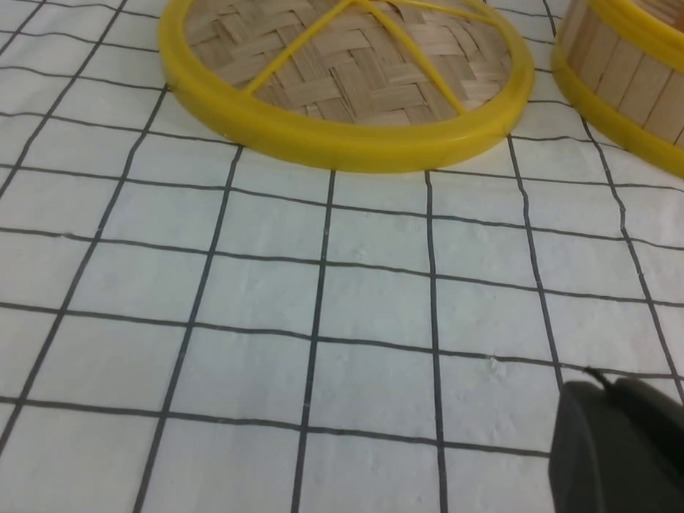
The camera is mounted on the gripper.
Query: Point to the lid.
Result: (348, 70)
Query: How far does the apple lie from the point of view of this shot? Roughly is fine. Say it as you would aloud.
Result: not in view
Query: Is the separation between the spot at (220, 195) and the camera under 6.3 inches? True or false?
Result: false
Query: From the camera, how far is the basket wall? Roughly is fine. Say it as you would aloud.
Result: fourteen inches
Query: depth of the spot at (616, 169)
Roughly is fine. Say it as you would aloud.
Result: fourteen inches
